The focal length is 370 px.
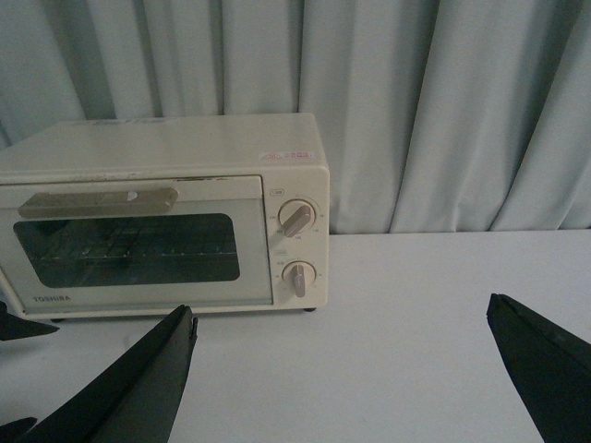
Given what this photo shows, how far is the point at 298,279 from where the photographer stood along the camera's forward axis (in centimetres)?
36.4

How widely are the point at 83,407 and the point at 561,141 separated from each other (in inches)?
23.67

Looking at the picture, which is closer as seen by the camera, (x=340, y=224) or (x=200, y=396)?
(x=200, y=396)

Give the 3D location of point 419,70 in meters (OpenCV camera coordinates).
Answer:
(0.156, -0.195, 0.459)

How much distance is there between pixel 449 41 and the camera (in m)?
0.423

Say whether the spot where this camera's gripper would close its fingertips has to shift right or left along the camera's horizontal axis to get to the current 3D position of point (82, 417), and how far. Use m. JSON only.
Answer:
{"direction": "left", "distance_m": 0.044}

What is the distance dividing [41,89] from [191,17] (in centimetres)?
21.6

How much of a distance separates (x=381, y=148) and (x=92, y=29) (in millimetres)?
389

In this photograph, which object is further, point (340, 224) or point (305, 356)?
point (340, 224)

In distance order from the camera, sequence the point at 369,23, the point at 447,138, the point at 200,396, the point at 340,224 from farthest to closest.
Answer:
the point at 340,224 → the point at 447,138 → the point at 369,23 → the point at 200,396

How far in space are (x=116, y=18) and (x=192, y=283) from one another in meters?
0.313

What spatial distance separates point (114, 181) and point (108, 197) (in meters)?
0.017

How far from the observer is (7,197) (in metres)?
0.325

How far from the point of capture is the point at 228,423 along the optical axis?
0.320 metres

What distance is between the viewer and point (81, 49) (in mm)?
451

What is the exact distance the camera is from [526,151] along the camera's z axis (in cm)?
51.1

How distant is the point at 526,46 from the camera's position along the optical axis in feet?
1.453

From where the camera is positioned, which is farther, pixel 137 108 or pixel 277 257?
pixel 137 108

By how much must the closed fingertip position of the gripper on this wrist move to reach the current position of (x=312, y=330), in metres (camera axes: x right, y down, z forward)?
(0.011, 0.094, 0.308)

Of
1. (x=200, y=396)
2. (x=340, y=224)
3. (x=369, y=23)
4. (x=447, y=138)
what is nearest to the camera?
(x=200, y=396)

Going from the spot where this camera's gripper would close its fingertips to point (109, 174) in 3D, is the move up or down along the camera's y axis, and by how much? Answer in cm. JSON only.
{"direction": "up", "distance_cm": 6.8}

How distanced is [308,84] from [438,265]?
1.002ft

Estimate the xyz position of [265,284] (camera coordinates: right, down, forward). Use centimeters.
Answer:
(-3.2, 6.2, 38.6)

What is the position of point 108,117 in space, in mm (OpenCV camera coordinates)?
(-254, -147, 495)

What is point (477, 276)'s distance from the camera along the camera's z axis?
0.502m

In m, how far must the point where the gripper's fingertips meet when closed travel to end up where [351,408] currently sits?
0.276

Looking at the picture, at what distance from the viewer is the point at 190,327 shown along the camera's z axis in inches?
3.88
